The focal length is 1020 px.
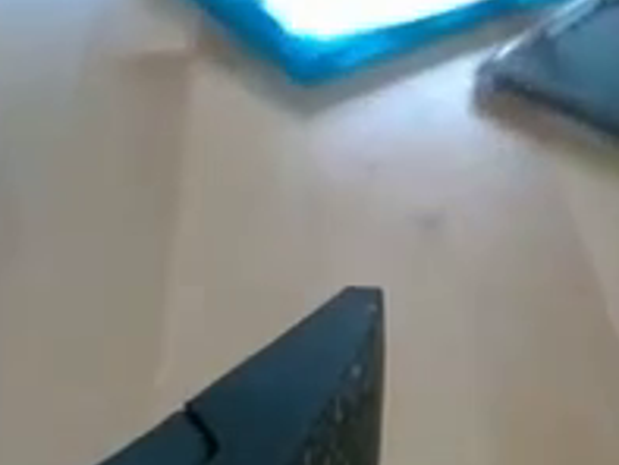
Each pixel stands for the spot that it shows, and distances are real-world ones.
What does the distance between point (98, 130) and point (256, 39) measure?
0.084 meters

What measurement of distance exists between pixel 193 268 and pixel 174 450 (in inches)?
10.64

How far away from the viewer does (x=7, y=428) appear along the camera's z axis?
0.291 meters

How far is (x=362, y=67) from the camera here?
435mm

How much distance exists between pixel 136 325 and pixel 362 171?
10.7 cm

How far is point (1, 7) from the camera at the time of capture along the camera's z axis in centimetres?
47.3

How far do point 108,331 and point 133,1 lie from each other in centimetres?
21.1

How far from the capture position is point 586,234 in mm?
353

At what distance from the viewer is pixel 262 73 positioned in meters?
0.431

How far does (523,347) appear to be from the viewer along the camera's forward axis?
0.313m

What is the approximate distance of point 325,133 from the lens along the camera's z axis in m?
0.399

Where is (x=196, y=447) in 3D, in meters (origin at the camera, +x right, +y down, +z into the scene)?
(-0.007, 0.014, 0.072)

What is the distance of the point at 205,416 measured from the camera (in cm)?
7.7

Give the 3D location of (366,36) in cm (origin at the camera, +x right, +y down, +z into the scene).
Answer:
(2.5, -8.5, 43.4)

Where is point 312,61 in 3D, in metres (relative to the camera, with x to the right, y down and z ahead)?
(0.002, -0.072, 0.423)

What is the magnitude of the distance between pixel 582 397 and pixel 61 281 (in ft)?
0.549

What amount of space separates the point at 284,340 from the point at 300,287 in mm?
242

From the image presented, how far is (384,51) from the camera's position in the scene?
438mm
